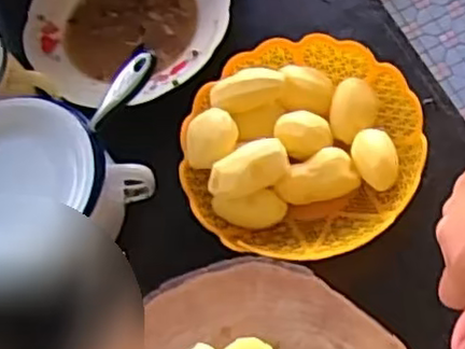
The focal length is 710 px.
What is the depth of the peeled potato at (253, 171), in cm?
58.4
